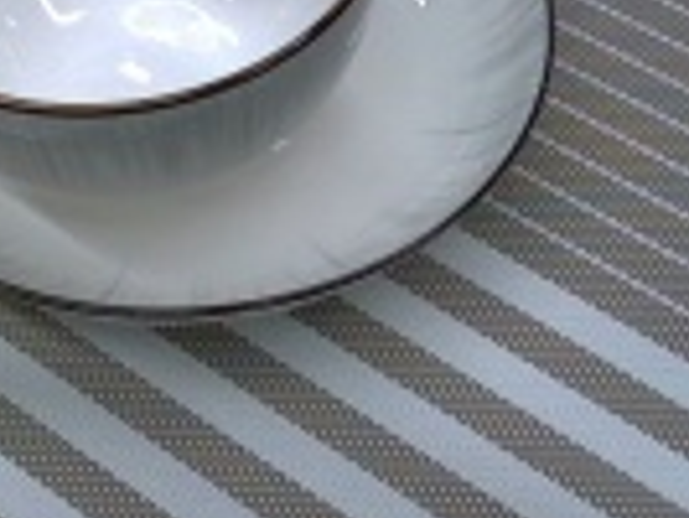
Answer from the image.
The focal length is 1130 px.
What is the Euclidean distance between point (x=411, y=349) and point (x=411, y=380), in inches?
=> 0.3 in
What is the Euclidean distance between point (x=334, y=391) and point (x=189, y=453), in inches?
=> 1.4 in
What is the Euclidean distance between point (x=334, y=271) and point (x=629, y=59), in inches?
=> 4.6 in
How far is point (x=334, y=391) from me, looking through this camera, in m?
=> 0.261 m
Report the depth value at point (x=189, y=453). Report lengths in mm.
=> 250 mm
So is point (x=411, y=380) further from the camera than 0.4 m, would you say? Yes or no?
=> no
